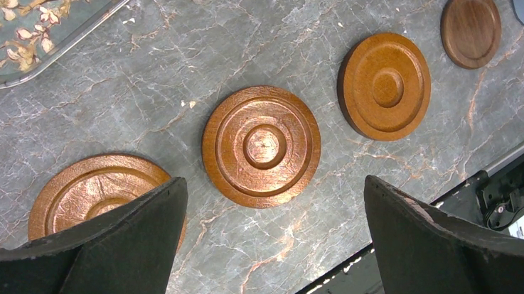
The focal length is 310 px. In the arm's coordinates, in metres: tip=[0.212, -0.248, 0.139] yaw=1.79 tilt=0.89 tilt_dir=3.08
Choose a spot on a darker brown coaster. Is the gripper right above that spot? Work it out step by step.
Darker brown coaster: pixel (261, 139)
Where the gripper would land: (229, 161)
Offset right in the image ≈ 0.029 m
Offset up in the image ≈ 0.018 m
Image right, in the arm's axes = (cos(yaw), sin(yaw)) = (cos(1.79), sin(1.79)) = (-0.217, 0.976)
Image up, in the arm's axes = (-sin(yaw), cos(yaw)) = (-0.976, -0.217)
Move = offset right × image right + offset up × image up = 0.029 × (-0.217, 0.976) + 0.018 × (-0.976, -0.217) = (-0.024, 0.024) m
Goal = tip + move = (0.212, -0.248) + (-0.024, 0.024) = (0.188, -0.224) m
Length of the move = √((-0.024)² + 0.024²) = 0.034 m
Lined up (within 0.02 m)? 0.034 ≥ 0.02, so no
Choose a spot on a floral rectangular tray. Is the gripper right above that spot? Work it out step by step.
Floral rectangular tray: pixel (30, 8)
Where the gripper would land: (229, 161)
Offset right in the image ≈ -0.140 m
Offset up in the image ≈ 0.113 m
Image right, in the arm's axes = (cos(yaw), sin(yaw)) = (cos(1.79), sin(1.79)) = (-0.217, 0.976)
Image up, in the arm's axes = (-sin(yaw), cos(yaw)) = (-0.976, -0.217)
Move = offset right × image right + offset up × image up = -0.140 × (-0.217, 0.976) + 0.113 × (-0.976, -0.217) = (-0.080, -0.161) m
Goal = tip + move = (0.212, -0.248) + (-0.080, -0.161) = (0.132, -0.409) m
Length of the move = √((-0.080)² + (-0.161)²) = 0.180 m
Lined up (within 0.02 m)? 0.180 ≥ 0.02, so no
